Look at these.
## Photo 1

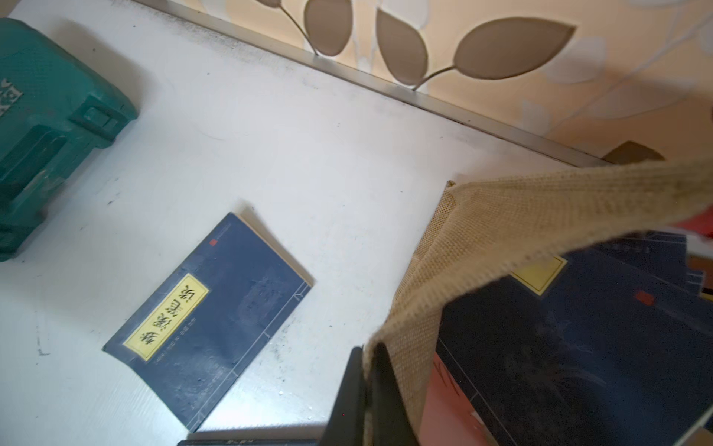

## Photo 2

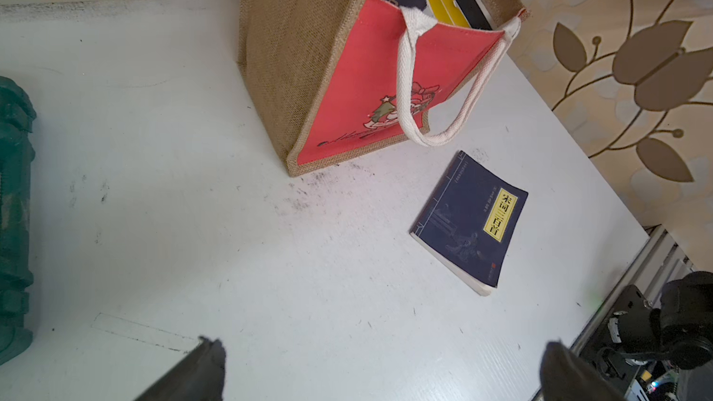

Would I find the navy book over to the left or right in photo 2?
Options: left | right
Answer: right
